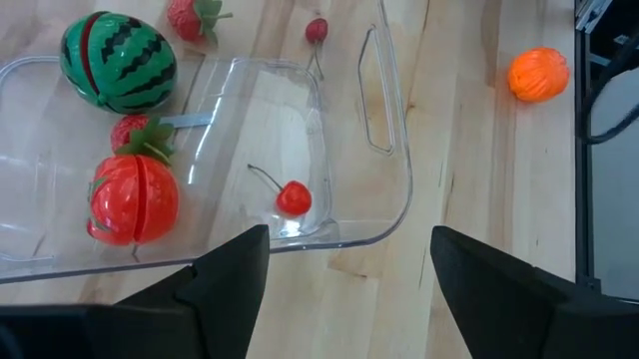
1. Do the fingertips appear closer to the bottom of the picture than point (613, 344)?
No.
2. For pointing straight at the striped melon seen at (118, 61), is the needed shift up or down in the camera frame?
Head up to aim at the striped melon seen at (118, 61).
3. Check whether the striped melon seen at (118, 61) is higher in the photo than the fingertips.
Yes.
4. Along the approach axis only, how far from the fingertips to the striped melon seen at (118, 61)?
About 9.8 cm.
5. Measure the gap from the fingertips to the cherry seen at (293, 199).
I estimate 12.6 cm.
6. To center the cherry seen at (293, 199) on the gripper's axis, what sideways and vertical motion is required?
Aligning the claw with the cherry seen at (293, 199) in the end effector's frame takes 3.1 cm to the left and 3.6 cm down.
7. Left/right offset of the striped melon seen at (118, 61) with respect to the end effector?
That's 12.7 cm to the left.
